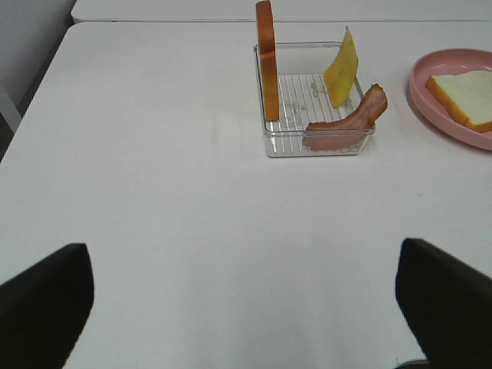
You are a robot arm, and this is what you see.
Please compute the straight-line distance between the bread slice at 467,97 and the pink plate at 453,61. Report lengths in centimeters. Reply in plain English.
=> Around 10.1 cm.
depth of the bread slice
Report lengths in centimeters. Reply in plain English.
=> It's roughly 52.6 cm from the lens.
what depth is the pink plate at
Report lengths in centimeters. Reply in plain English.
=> It's 59.7 cm away.
